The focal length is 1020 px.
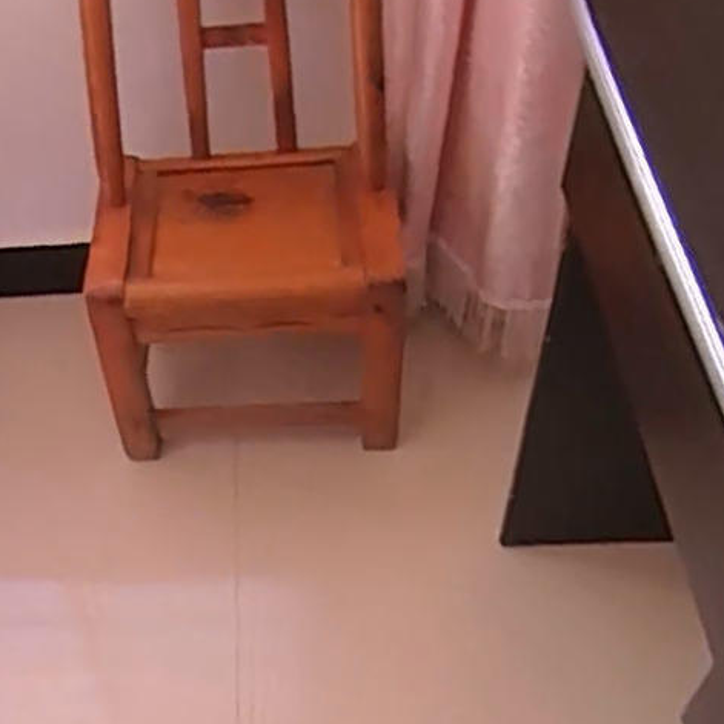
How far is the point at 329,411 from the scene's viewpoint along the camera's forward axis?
4.276ft

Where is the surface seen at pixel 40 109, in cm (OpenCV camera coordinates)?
(-42.4, -33.3, 131.7)

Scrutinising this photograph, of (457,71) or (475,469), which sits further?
(475,469)

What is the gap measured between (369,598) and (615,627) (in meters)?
0.364

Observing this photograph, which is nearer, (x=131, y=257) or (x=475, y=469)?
(x=131, y=257)

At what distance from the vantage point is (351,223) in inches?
48.58

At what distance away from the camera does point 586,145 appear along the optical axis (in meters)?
0.842

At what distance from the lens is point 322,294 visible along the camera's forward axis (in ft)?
3.727

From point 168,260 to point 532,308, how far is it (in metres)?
0.453

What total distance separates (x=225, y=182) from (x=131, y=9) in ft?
0.755

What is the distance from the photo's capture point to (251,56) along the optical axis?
1187 mm

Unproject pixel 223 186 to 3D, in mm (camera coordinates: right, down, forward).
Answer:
(-169, -213, 1240)

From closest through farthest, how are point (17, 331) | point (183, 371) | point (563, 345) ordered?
point (563, 345) < point (183, 371) < point (17, 331)

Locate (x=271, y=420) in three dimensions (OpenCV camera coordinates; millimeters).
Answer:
(-118, 76, 1317)

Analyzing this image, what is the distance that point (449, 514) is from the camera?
1.360 meters

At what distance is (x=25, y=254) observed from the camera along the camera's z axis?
1.473 meters

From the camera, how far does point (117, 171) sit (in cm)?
120.4

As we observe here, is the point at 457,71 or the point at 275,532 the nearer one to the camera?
the point at 457,71

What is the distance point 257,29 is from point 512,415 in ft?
1.842

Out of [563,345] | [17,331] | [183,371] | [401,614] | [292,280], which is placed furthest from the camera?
[17,331]

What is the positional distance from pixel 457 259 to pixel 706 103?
488 mm

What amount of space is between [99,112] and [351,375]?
43.2 cm

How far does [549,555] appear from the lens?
1.273 meters
